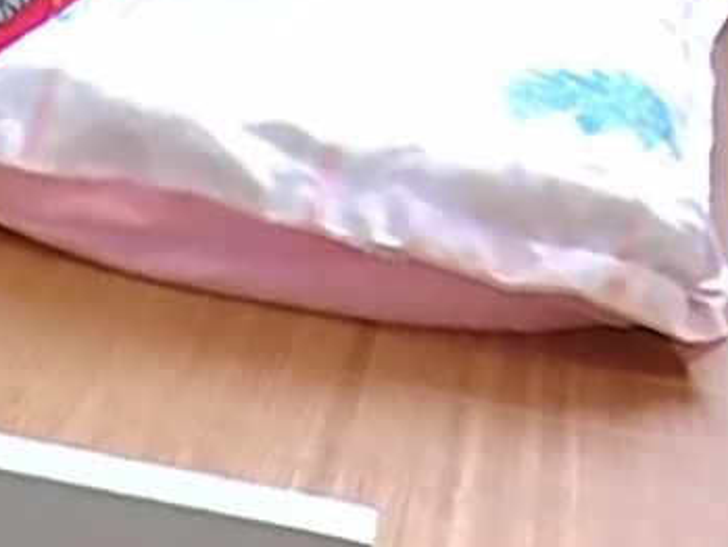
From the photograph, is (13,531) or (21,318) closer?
(13,531)

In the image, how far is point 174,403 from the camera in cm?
66.6

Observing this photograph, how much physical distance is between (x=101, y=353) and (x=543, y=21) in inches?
18.66

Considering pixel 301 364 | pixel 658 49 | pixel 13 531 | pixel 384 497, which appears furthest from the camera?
pixel 658 49

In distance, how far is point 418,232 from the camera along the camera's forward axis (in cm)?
71.0

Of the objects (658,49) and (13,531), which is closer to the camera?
(13,531)

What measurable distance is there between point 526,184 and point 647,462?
0.15 m

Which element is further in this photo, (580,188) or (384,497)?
(580,188)

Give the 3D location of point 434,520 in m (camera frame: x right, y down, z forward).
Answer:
(0.029, 0.101, 0.606)

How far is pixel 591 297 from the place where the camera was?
0.72 m

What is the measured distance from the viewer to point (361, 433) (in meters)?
0.66

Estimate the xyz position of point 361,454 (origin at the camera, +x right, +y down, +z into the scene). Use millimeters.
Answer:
(-1, 79, 647)

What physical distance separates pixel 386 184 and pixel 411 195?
14mm

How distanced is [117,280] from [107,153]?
6.5 centimetres

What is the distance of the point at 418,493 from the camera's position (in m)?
0.63

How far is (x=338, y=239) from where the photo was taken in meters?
0.72

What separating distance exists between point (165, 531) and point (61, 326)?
0.29m

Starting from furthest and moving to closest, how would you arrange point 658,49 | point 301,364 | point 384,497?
point 658,49 > point 301,364 > point 384,497

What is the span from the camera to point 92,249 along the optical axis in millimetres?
753

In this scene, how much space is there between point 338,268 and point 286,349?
0.172 feet

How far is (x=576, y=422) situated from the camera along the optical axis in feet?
2.29

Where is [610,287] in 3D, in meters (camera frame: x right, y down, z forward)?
(0.118, 0.007, 0.724)

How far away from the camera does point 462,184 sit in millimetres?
730
